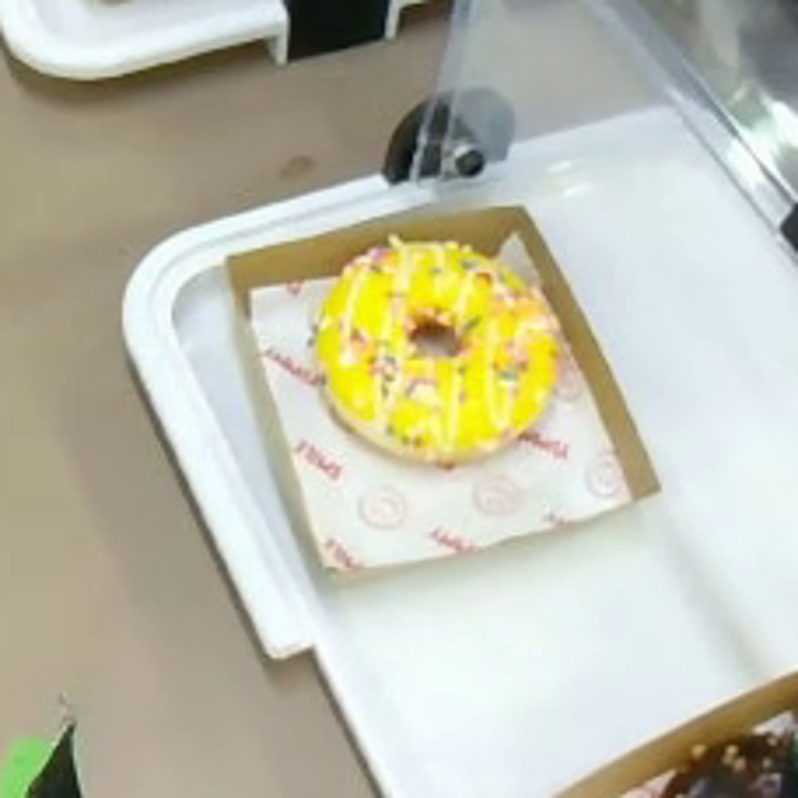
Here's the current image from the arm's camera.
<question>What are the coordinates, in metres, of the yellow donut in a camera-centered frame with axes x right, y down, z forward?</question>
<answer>(0.014, -0.024, 0.479)</answer>
